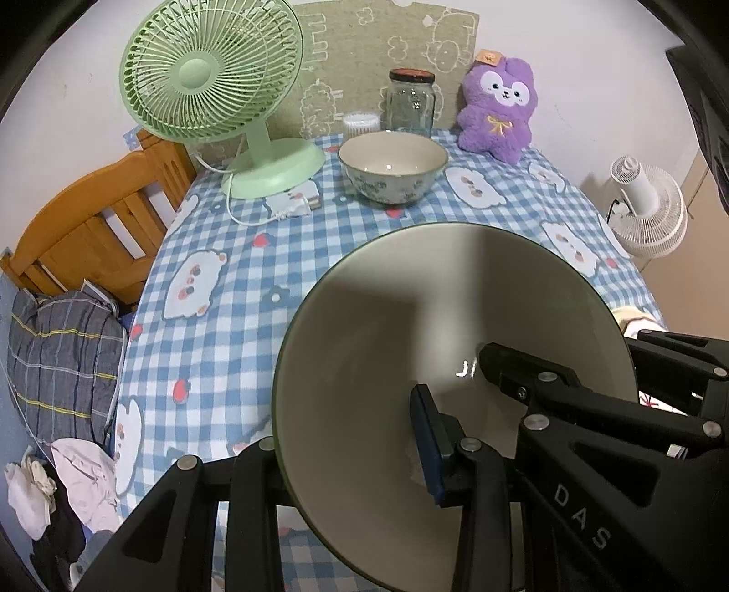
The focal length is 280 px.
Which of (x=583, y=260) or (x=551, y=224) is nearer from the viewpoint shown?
(x=583, y=260)

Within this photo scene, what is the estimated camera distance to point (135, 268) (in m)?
0.571

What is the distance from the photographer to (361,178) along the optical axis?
10.47 inches

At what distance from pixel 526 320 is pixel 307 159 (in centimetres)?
39.0

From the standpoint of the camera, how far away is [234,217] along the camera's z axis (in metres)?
0.330

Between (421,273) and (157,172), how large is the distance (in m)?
0.572

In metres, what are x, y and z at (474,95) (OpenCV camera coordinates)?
(0.183, -0.383, 0.343)

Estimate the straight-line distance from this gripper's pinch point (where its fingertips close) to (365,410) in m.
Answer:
0.027

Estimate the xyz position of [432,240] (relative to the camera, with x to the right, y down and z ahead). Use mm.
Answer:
(24, -29, 101)

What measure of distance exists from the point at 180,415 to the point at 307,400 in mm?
203

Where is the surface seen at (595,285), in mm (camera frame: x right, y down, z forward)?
(282, -40, 261)

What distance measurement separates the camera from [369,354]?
10.7cm

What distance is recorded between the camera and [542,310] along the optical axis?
0.103 metres

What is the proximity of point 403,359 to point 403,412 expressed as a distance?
0.024 m

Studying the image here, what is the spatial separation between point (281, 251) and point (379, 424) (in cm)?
24.1

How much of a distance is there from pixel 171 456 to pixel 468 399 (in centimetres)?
24.3

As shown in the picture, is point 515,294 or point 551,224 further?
point 551,224

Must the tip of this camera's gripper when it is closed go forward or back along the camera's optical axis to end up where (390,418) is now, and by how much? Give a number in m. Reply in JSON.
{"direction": "back", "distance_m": 0.019}

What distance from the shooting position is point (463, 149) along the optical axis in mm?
414

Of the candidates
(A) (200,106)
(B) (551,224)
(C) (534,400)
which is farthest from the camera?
(B) (551,224)

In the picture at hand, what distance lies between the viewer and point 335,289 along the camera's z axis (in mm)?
89

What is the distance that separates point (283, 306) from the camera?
0.839ft

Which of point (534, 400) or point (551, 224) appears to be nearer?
point (534, 400)

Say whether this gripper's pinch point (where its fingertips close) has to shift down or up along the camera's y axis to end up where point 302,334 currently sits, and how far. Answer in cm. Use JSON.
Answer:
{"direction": "up", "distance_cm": 3.0}

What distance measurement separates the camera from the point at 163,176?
1.269 ft

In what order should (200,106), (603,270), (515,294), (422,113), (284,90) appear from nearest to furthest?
(515,294) → (200,106) → (284,90) → (603,270) → (422,113)

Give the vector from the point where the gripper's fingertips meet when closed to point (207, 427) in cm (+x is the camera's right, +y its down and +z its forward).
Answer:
(-13.5, 5.8, 6.6)
